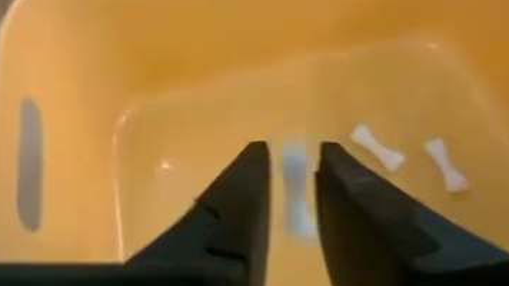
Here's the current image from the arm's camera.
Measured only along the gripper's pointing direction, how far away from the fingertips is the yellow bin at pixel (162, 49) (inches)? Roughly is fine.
about 4 in
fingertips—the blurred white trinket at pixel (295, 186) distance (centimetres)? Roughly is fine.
about 9 cm
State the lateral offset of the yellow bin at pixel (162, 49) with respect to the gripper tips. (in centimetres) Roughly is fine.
left 5 cm
